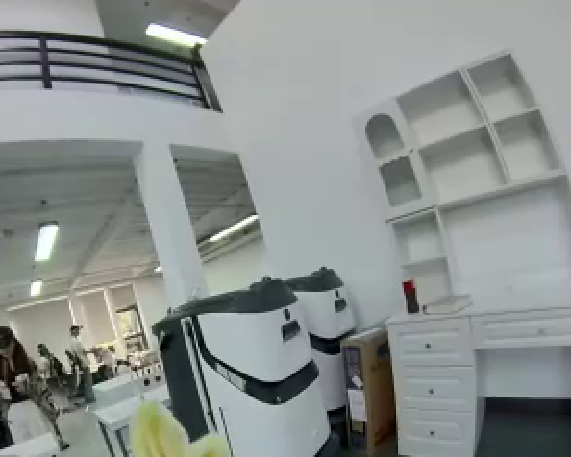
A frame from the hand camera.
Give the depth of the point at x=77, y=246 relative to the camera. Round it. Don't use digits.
Three hundred sixty-seven centimetres.

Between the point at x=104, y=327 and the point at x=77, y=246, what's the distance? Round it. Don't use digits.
One hundred sixty-one centimetres.

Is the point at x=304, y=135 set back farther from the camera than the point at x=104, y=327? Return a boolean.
False

